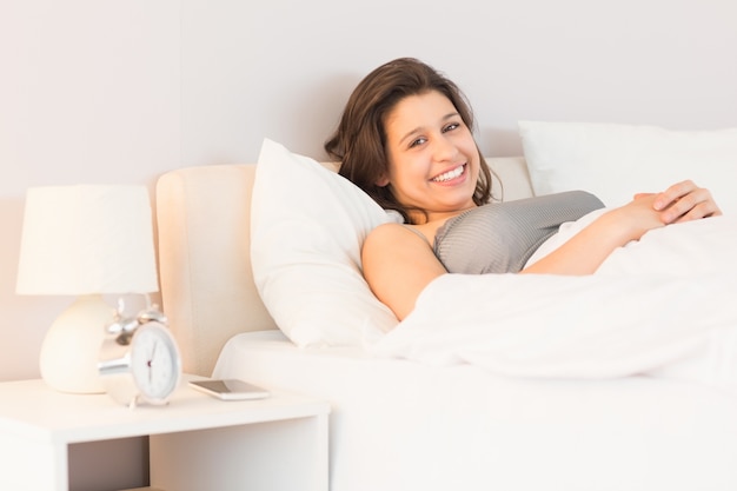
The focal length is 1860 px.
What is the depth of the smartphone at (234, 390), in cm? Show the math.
Opposite edges: (197, 389), (266, 390)
Physical size parallel to the image plane: about 10.5 cm
Size in pixels = sqrt((266 - 197)^2 + (390 - 389)^2) = 69 px
Distance from the camera = focal length * physical size / size in pixels = 1860 * 10.5 / 69 = 283.0 cm
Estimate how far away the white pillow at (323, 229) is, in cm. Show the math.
Opposite edges: (310, 158), (310, 347)
Physical size parallel to the image plane: about 31.7 cm
Size in pixels = 347 - 158 = 189 px
Distance from the camera = focal length * physical size / size in pixels = 1860 * 31.7 / 189 = 312.0 cm
